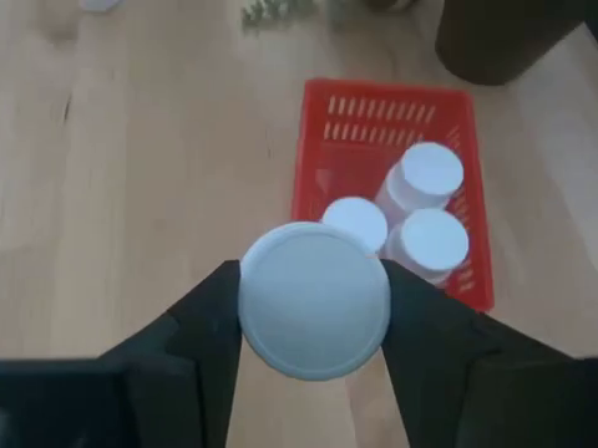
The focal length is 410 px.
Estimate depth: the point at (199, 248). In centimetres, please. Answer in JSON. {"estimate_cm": 28.3}
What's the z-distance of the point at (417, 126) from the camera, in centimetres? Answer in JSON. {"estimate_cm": 30.7}
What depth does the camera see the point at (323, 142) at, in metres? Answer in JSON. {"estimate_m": 0.322}
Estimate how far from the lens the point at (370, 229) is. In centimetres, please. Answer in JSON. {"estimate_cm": 21.7}
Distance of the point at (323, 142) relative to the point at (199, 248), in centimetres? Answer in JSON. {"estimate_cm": 12.7}
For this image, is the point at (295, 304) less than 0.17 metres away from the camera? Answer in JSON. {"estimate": true}
